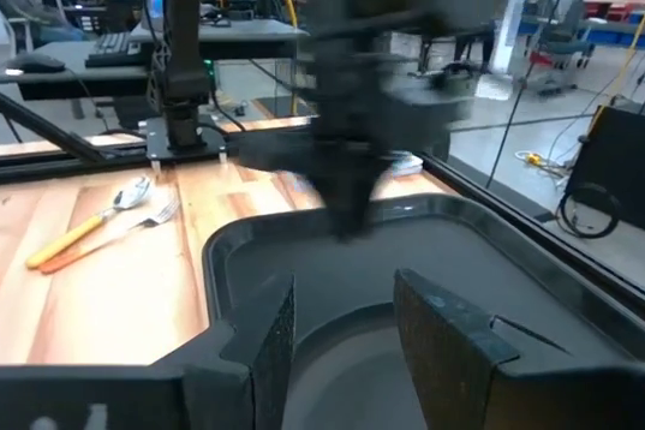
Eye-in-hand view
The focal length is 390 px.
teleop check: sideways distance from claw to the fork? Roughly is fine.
0.21 metres to the left
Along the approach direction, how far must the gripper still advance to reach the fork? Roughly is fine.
0.37 metres
